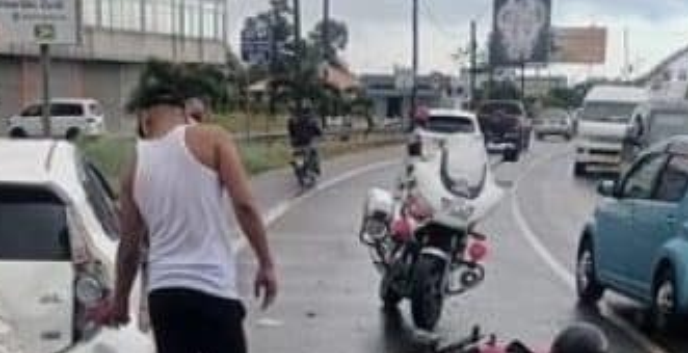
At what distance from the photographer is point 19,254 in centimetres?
505

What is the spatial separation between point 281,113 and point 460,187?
53514mm

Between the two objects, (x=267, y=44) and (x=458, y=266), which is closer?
(x=458, y=266)

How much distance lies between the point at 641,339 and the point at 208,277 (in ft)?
17.3

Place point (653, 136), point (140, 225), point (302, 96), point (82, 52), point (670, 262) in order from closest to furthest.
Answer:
1. point (140, 225)
2. point (670, 262)
3. point (653, 136)
4. point (302, 96)
5. point (82, 52)

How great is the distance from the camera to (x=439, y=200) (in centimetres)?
892

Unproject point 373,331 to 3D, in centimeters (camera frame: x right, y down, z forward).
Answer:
(22, 120, 920)

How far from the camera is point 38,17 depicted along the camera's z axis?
704 inches

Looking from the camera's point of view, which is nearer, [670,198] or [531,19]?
[670,198]

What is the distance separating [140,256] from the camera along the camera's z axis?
5023mm

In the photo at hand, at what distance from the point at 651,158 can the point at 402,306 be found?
2479 mm

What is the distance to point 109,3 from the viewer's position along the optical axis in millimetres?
62399

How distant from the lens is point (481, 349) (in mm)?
5791

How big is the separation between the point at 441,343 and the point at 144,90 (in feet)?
7.57

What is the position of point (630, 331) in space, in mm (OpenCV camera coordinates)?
(2264, 1222, 9402)

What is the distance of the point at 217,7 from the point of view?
75.4 meters

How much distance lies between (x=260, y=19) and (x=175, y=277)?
74.8 meters

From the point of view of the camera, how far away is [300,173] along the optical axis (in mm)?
24912

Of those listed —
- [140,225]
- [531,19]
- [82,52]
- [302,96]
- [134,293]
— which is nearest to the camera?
[140,225]

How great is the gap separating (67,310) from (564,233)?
12.5 meters

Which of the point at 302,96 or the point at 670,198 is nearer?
the point at 670,198

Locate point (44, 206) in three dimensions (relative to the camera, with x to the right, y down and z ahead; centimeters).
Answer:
(-132, 13, 521)

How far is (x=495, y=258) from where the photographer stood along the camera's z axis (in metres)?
13.7
